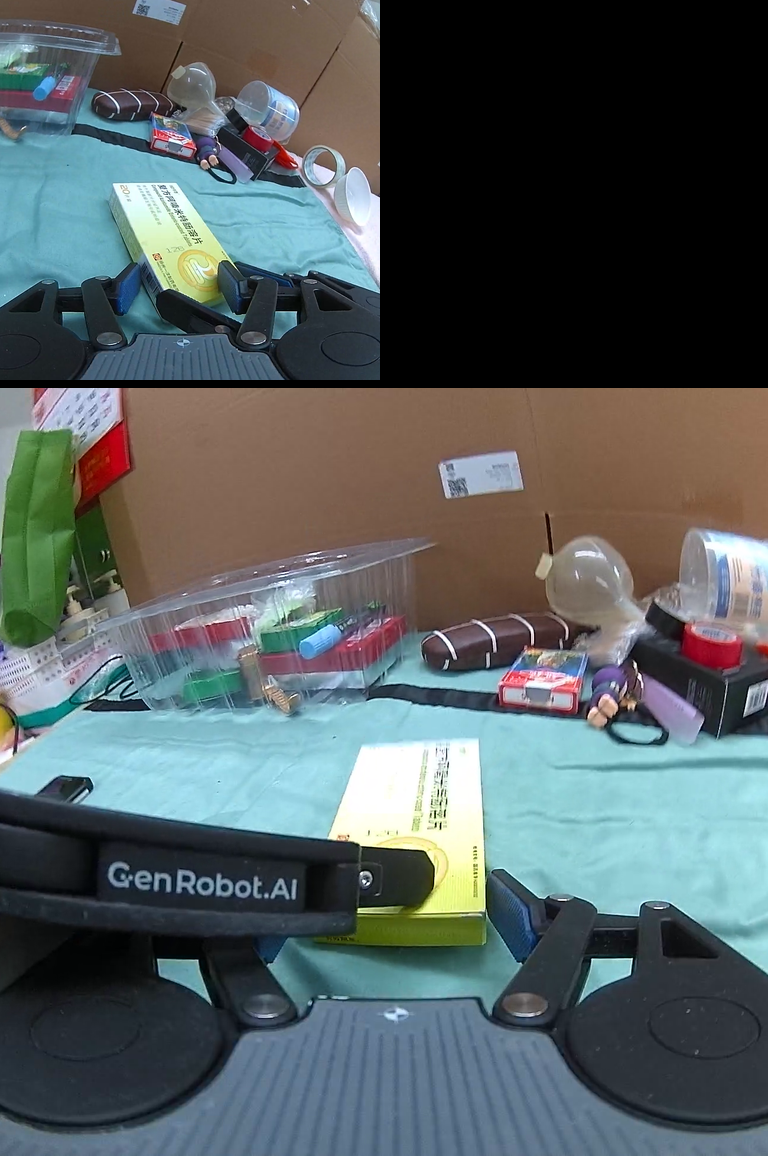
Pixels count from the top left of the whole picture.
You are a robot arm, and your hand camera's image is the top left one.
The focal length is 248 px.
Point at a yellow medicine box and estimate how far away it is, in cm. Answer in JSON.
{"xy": [171, 228], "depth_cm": 17.3}
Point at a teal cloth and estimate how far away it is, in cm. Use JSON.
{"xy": [7, 199], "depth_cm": 16.5}
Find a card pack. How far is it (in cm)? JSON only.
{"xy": [171, 137], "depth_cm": 32.0}
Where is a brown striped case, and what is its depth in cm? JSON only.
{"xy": [132, 100], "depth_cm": 32.7}
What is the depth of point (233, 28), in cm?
34.6
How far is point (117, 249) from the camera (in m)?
0.179
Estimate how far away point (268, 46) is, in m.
0.382
